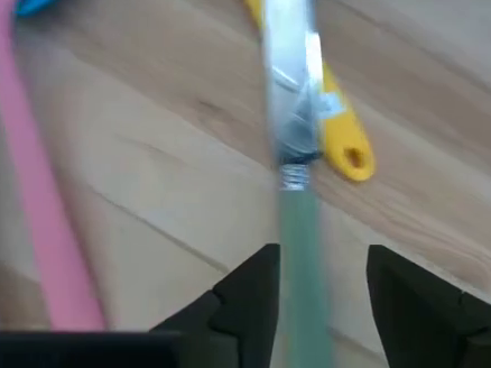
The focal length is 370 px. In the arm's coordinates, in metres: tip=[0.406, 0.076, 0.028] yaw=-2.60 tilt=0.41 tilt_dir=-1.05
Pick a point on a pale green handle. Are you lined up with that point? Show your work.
Pale green handle: at (302, 273)
Where the gripper would land: (315, 247)
Error right in the picture ≈ -0.005 m
Error up in the picture ≈ -0.010 m
Picture right, in the arm's axes = (cos(yaw), sin(yaw)) = (cos(-2.60), sin(-2.60)) = (-0.857, -0.516)
Picture up, in the arm's axes = (-sin(yaw), cos(yaw)) = (0.516, -0.857)
Move = error right · picture right + error up · picture up = -0.005 · (-0.857, -0.516) + (-0.010) · (0.516, -0.857) = (-0.001, 0.011) m
New position = tip + move = (0.406, 0.076) + (-0.001, 0.011) = (0.405, 0.087) m
Distance to move = √((-0.001)² + 0.011²) = 0.011 m
Lined up (within 0.02 m)? 0.011 < 0.02, so yes
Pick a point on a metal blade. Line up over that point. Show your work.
Metal blade: at (293, 61)
Where the gripper would land: (315, 247)
Error right in the picture ≈ -0.009 m
Error up in the picture ≈ 0.074 m
Picture right, in the arm's axes = (cos(yaw), sin(yaw)) = (cos(-2.60), sin(-2.60)) = (-0.857, -0.516)
Picture up, in the arm's axes = (-sin(yaw), cos(yaw)) = (0.516, -0.857)
Move = error right · picture right + error up · picture up = -0.009 · (-0.857, -0.516) + 0.074 · (0.516, -0.857) = (0.046, -0.059) m
New position = tip + move = (0.406, 0.076) + (0.046, -0.059) = (0.452, 0.017) m
Distance to move = √(0.046² + (-0.059)²) = 0.075 m
Lined up already (within 0.02 m)? 0.075 ≥ 0.02, so no
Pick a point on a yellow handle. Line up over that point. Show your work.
Yellow handle: at (341, 145)
Where the gripper would land: (315, 247)
Error right in the picture ≈ 0.010 m
Error up in the picture ≈ 0.040 m
Picture right, in the arm's axes = (cos(yaw), sin(yaw)) = (cos(-2.60), sin(-2.60)) = (-0.857, -0.516)
Picture up, in the arm's axes = (-sin(yaw), cos(yaw)) = (0.516, -0.857)
Move = error right · picture right + error up · picture up = 0.010 · (-0.857, -0.516) + 0.040 · (0.516, -0.857) = (0.012, -0.039) m
New position = tip + move = (0.406, 0.076) + (0.012, -0.039) = (0.418, 0.037) m
Distance to move = √(0.012² + (-0.039)²) = 0.041 m
Lined up already (within 0.02 m)? 0.041 ≥ 0.02, so no
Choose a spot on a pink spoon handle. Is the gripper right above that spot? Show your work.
Pink spoon handle: at (28, 185)
Where the gripper would land: (315, 247)
Error right in the picture ≈ -0.112 m
Error up in the picture ≈ 0.024 m
Picture right, in the arm's axes = (cos(yaw), sin(yaw)) = (cos(-2.60), sin(-2.60)) = (-0.857, -0.516)
Picture up, in the arm's axes = (-sin(yaw), cos(yaw)) = (0.516, -0.857)
Move = error right · picture right + error up · picture up = -0.112 · (-0.857, -0.516) + 0.024 · (0.516, -0.857) = (0.108, 0.037) m
New position = tip + move = (0.406, 0.076) + (0.108, 0.037) = (0.514, 0.113) m
Distance to move = √(0.108² + 0.037²) = 0.114 m
Lined up (within 0.02 m)? 0.114 ≥ 0.02, so no
